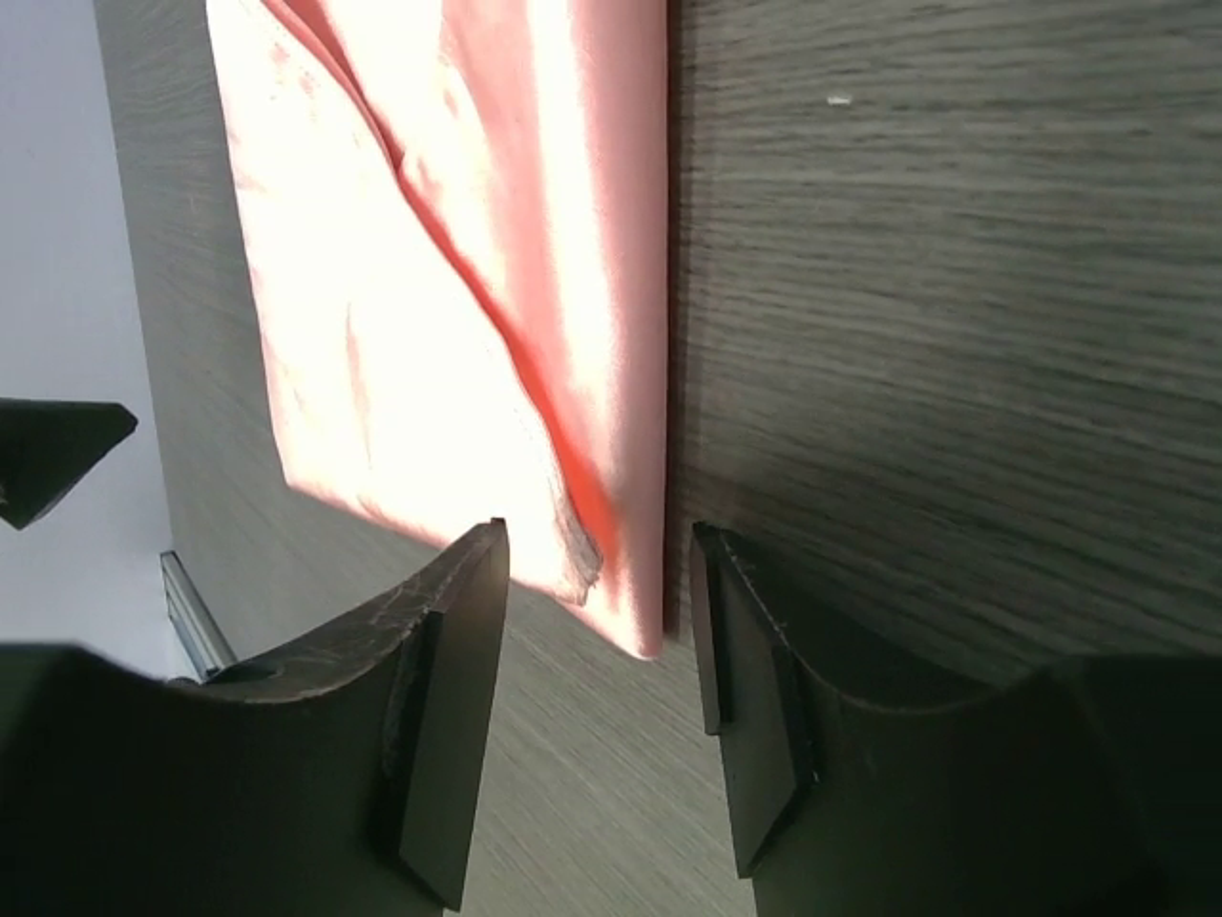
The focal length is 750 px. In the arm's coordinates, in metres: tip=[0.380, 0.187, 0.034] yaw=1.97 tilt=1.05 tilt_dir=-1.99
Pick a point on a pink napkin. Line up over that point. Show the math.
Pink napkin: pixel (451, 161)
Going straight down, the gripper lands at: (638, 538)
Gap right in the picture ~ -0.066 m
Gap up in the picture ~ 0.083 m
Picture right, in the arm's axes = (cos(yaw), sin(yaw)) = (cos(1.97), sin(1.97)) = (-0.389, 0.921)
Picture up, in the arm's axes = (-sin(yaw), cos(yaw)) = (-0.921, -0.389)
Move = gap right * picture right + gap up * picture up = -0.066 * (-0.389, 0.921) + 0.083 * (-0.921, -0.389) = (-0.051, -0.093) m
Target = tip + move = (0.380, 0.187) + (-0.051, -0.093) = (0.329, 0.094) m
Distance to move = sqrt((-0.051)**2 + (-0.093)**2) = 0.106 m
Lined up to begin with (within 0.02 m)? 0.106 >= 0.02, so no
